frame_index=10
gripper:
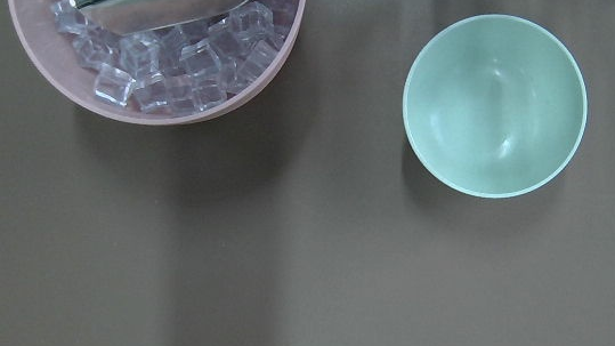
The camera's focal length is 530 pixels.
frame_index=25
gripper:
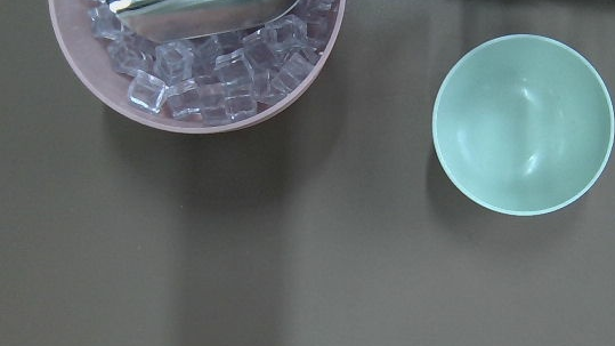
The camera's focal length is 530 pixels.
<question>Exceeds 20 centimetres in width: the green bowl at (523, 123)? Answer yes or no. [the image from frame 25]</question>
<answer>No.</answer>
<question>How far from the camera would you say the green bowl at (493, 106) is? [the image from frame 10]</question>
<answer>About 43.6 centimetres.</answer>
